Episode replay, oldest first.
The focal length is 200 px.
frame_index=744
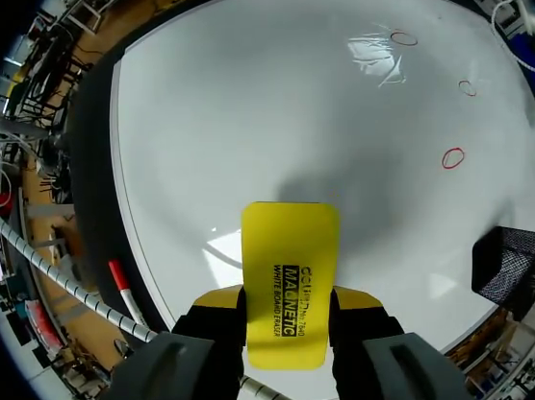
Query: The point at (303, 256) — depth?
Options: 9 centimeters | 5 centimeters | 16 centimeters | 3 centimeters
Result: 9 centimeters
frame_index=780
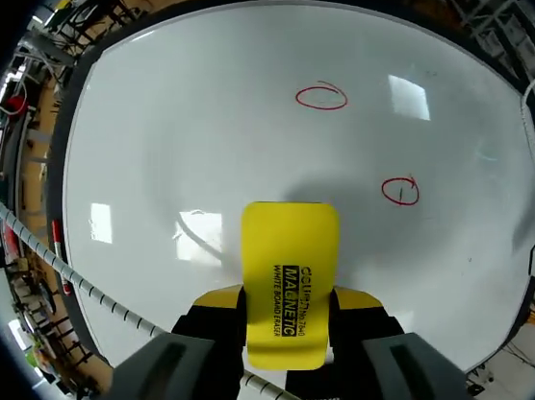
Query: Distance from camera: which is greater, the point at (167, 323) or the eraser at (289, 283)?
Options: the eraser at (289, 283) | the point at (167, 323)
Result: the point at (167, 323)
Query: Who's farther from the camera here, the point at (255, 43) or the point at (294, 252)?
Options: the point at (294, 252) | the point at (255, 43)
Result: the point at (255, 43)
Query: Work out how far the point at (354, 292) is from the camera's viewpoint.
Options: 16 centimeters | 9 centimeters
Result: 9 centimeters
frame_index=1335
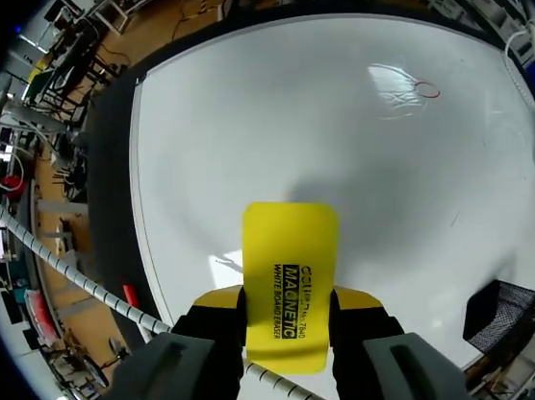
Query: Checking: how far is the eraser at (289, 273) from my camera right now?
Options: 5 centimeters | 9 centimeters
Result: 9 centimeters
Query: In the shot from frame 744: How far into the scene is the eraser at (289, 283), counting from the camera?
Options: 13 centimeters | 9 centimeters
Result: 9 centimeters
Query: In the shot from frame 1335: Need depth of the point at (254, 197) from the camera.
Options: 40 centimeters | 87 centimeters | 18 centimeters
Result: 18 centimeters
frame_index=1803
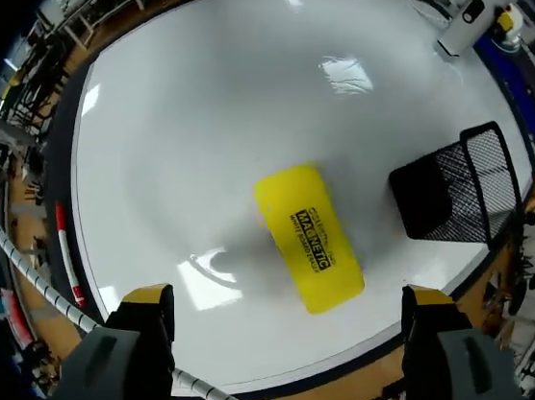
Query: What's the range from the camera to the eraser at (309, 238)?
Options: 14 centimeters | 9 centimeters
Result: 14 centimeters
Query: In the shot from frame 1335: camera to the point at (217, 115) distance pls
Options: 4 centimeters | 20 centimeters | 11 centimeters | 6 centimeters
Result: 20 centimeters
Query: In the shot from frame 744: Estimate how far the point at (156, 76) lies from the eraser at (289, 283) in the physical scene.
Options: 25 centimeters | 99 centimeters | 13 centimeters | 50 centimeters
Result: 25 centimeters
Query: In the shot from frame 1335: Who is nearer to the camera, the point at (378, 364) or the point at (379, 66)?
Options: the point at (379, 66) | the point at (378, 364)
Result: the point at (378, 364)
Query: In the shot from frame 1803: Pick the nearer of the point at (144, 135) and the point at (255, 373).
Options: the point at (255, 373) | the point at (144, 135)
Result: the point at (255, 373)
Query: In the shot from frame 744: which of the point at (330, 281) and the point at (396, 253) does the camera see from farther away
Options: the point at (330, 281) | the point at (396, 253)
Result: the point at (396, 253)
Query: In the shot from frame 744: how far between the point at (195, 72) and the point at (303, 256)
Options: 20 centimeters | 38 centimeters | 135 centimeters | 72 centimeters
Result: 20 centimeters
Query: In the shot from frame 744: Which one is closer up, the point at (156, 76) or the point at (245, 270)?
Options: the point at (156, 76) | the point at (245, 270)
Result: the point at (245, 270)
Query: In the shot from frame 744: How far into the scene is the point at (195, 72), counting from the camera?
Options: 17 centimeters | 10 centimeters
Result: 17 centimeters
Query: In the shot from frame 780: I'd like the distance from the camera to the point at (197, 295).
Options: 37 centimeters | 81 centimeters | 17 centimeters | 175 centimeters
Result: 17 centimeters
